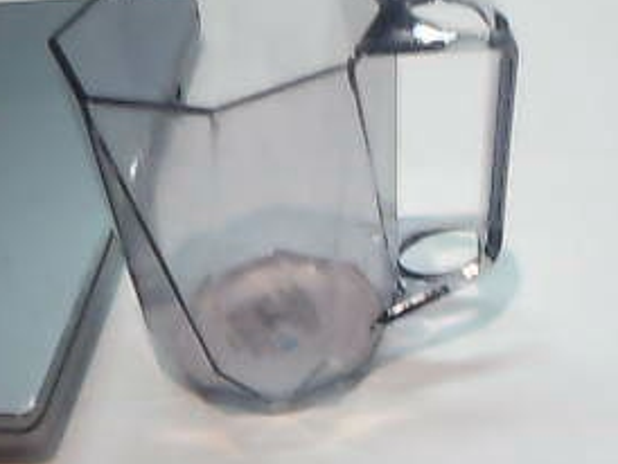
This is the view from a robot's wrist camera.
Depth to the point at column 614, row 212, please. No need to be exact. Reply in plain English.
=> It's roughly 32 cm from the lens.
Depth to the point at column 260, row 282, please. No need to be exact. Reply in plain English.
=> It's roughly 25 cm from the lens.
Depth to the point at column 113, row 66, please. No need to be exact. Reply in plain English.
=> It's roughly 26 cm from the lens.
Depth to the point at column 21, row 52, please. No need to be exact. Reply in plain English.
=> It's roughly 40 cm from the lens.
